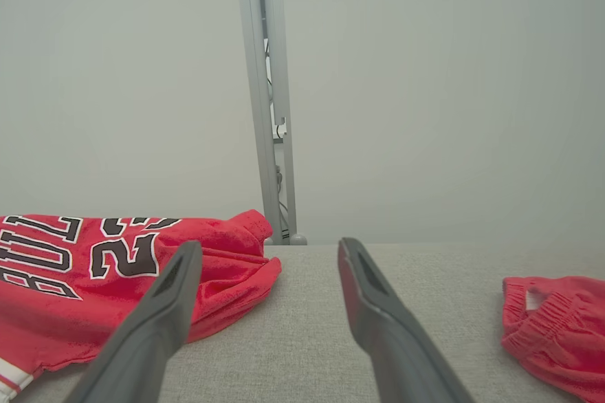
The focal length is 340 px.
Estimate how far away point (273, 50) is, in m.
0.623
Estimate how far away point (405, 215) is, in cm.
70.6
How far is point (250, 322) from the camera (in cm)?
31.1
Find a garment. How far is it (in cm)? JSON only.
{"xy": [32, 275], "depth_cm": 27.8}
